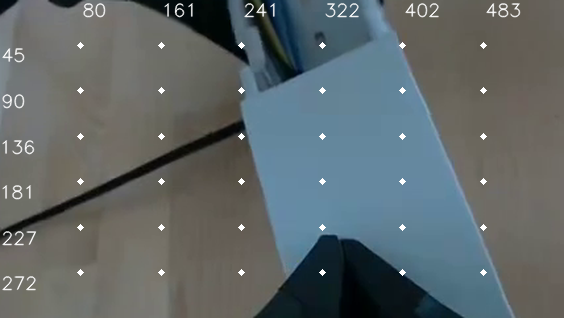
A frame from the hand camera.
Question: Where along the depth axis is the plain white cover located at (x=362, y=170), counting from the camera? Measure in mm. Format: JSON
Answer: {"value_mm": 106}

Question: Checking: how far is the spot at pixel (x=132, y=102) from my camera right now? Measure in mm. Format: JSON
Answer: {"value_mm": 223}

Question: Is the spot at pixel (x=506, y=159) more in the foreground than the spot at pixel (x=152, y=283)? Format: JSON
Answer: {"value": true}

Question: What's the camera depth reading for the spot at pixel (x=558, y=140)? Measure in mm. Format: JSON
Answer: {"value_mm": 137}

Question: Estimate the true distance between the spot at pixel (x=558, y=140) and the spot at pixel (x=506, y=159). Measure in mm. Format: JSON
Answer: {"value_mm": 17}

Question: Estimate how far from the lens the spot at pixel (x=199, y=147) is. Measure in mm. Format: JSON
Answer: {"value_mm": 198}

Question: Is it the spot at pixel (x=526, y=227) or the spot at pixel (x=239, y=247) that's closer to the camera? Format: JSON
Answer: {"value": "spot at pixel (x=526, y=227)"}

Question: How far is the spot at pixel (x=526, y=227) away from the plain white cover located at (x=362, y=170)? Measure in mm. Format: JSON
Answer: {"value_mm": 70}

